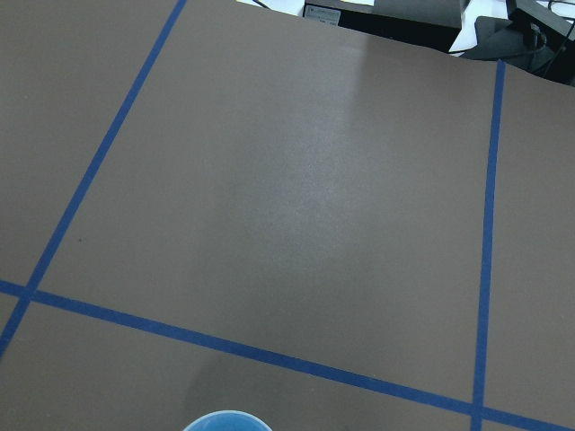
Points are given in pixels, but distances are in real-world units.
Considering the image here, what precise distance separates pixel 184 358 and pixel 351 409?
151 millimetres

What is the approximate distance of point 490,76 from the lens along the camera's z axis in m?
0.484

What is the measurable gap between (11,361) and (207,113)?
287mm

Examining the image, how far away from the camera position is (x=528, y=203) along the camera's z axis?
0.437m

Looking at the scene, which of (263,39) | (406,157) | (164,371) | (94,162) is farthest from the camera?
(263,39)

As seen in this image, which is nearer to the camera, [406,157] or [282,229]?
[282,229]

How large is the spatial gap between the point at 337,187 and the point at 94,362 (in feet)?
0.896

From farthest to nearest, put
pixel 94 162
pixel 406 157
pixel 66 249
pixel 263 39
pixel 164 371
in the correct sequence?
pixel 263 39 > pixel 406 157 > pixel 94 162 > pixel 66 249 > pixel 164 371

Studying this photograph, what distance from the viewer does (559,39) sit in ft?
1.691

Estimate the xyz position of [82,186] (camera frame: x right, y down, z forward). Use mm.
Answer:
(-198, -27, 399)

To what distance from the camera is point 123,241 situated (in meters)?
0.385

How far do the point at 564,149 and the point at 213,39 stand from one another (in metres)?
0.412

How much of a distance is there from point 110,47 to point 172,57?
68mm

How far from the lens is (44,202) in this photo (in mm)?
390

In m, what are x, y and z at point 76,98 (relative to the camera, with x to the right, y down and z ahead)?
(-0.218, -0.120, 0.427)

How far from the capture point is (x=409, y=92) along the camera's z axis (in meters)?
0.467

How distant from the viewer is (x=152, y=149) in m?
0.417

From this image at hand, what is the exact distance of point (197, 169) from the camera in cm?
41.5

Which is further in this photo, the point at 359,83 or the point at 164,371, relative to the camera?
the point at 359,83

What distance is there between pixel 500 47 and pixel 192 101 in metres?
0.388

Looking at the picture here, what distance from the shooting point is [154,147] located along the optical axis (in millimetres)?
418

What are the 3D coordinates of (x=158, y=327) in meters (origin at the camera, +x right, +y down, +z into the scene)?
(-0.114, 0.100, 0.365)

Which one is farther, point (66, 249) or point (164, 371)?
point (66, 249)
